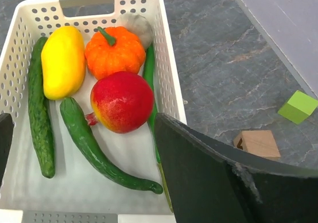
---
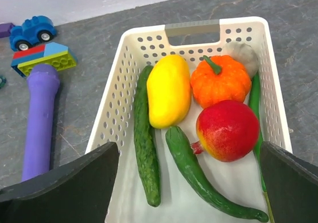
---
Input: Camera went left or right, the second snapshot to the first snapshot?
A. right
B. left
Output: A
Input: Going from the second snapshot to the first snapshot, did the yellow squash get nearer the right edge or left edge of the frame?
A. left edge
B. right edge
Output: A
